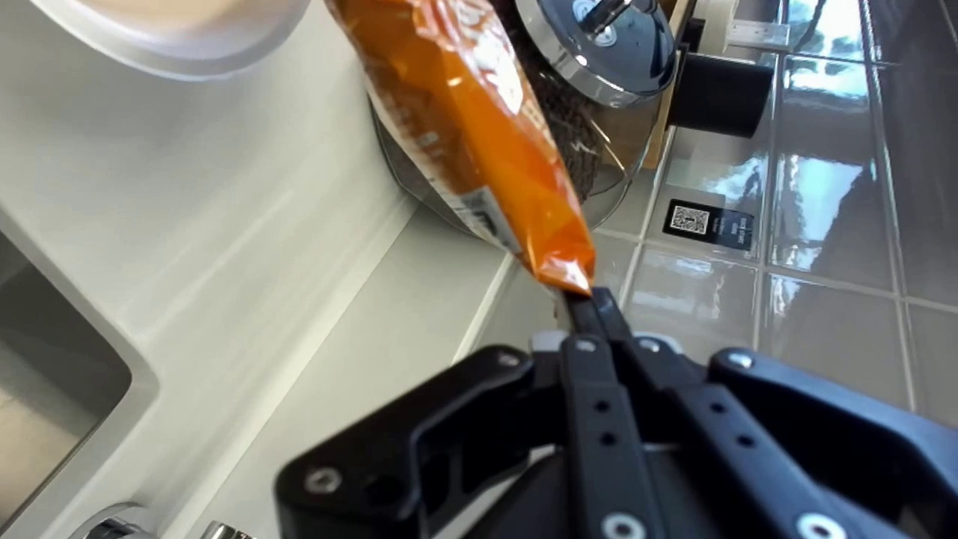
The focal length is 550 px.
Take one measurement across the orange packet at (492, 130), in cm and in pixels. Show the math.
Physical size ≈ 3.8 cm
Edge pixels: (416, 166), (540, 108)
Size in the image = √((540 - 416)² + (166 - 108)²) = 137 px
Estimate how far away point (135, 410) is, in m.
0.286
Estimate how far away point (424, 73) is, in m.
0.129
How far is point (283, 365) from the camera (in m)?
0.387
